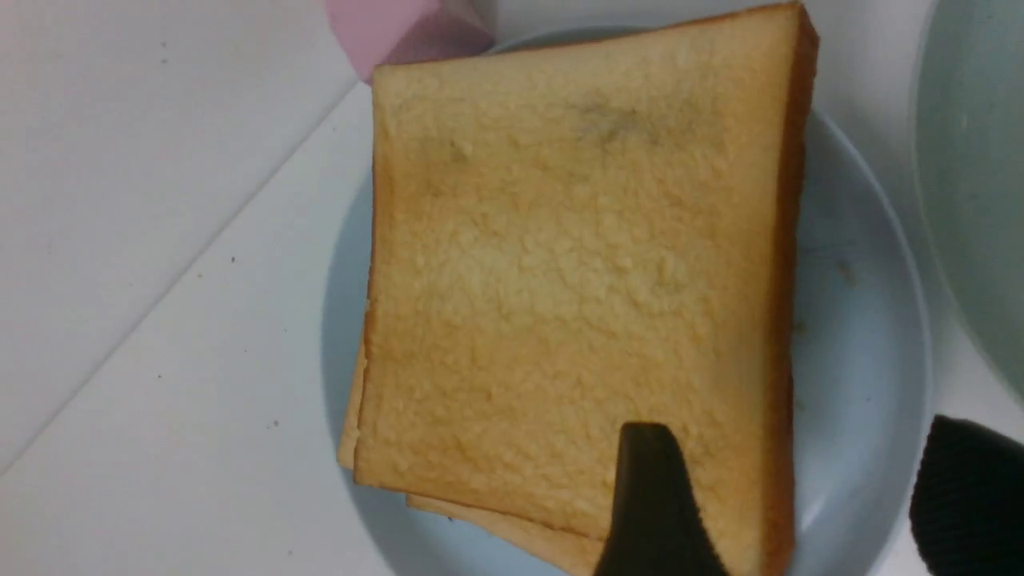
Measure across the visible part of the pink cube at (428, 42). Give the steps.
True size ~ 5.2 cm
Edges: (338, 42), (494, 42)
Size in pixels = 494 - 338 = 156 px
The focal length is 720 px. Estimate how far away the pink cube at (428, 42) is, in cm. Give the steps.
Distance from the camera = focal length * true size / size in pixels = 720 * 5.2 / 156 = 24.0 cm
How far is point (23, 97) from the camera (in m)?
0.408
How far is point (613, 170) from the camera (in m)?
0.184
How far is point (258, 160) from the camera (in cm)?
30.3
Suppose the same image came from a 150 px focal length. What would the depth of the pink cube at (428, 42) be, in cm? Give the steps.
Distance from the camera = focal length * true size / size in pixels = 150 * 5.2 / 156 = 5.0 cm
